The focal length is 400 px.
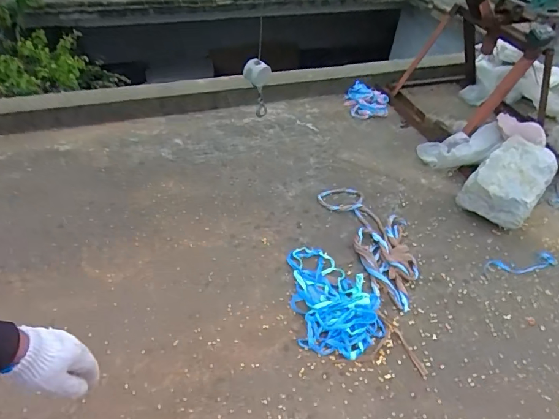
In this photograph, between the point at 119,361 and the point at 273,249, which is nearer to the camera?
the point at 119,361

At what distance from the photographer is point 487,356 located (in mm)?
1462

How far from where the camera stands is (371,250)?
1796 millimetres

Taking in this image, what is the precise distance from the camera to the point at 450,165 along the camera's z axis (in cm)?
230.9

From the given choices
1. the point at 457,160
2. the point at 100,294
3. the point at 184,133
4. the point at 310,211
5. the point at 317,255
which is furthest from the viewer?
the point at 184,133

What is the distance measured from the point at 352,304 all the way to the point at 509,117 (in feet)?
5.749

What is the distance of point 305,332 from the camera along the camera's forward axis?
4.961 feet

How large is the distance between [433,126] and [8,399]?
256.3cm

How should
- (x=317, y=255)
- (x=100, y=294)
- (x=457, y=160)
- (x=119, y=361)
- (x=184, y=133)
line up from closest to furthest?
(x=119, y=361) < (x=100, y=294) < (x=317, y=255) < (x=457, y=160) < (x=184, y=133)

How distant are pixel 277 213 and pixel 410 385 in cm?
95.4

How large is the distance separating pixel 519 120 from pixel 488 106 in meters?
0.288

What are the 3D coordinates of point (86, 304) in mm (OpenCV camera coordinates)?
(-743, 365, 1556)

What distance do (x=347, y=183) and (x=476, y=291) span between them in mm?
827

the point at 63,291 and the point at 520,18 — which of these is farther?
the point at 520,18

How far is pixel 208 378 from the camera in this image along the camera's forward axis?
1347 mm

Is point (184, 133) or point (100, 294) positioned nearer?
point (100, 294)

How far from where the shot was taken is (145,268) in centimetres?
169.2

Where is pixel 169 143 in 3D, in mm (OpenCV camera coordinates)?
(-682, -408, 2502)

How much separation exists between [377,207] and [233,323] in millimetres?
970

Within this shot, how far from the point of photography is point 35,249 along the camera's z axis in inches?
69.25

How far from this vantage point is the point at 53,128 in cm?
247.7

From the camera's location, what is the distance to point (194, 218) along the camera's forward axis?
1.938 metres

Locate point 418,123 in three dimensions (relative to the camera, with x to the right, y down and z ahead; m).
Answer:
(0.935, -0.577, 2.706)
